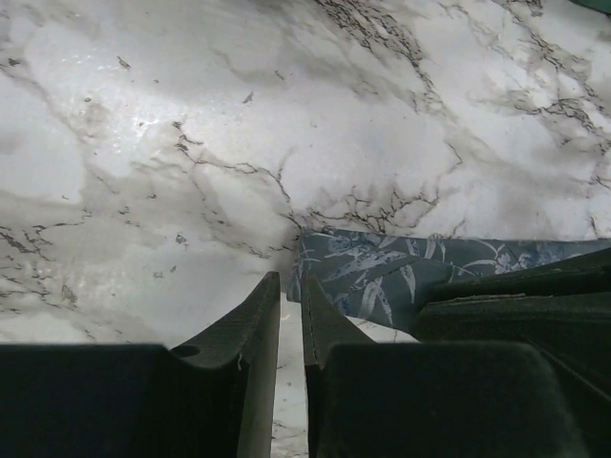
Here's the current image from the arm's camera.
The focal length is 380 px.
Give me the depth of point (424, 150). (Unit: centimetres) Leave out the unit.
21.3
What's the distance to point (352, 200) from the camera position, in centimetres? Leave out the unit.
20.4
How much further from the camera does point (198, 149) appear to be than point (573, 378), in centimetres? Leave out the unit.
6.0
